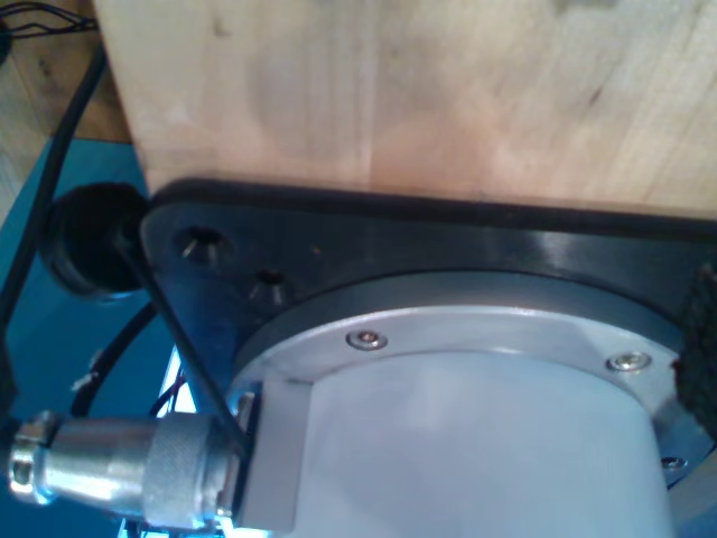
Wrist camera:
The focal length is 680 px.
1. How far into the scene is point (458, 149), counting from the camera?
121 mm.
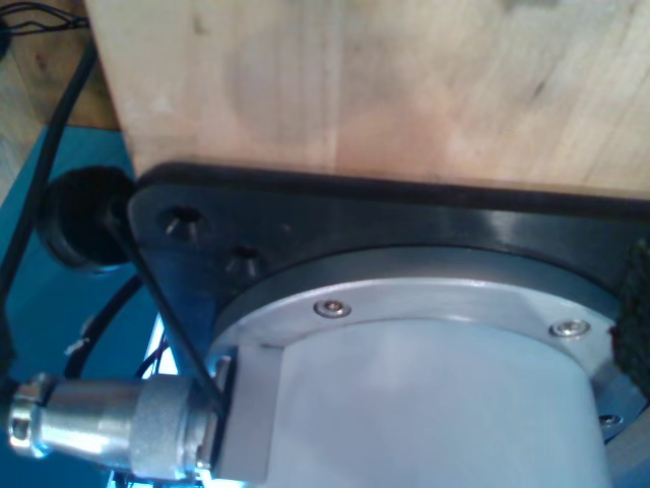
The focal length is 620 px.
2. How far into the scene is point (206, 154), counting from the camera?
129 mm.
